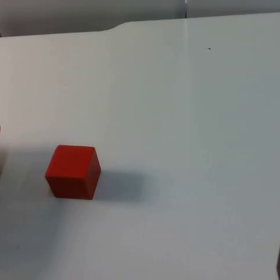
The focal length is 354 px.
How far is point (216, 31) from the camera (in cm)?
71.1
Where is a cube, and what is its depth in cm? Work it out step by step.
Position in the image: (72, 171)
Edges: (46, 170), (100, 174)
Apparent size = sqrt((100 - 46)^2 + (174 - 170)^2) = 54 px
Physical size ≈ 7.0 cm
Distance from the camera = focal length * physical size / apparent size = 354 * 7.0 / 54 = 45.9 cm
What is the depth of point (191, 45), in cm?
68.0
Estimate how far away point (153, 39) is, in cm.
69.7
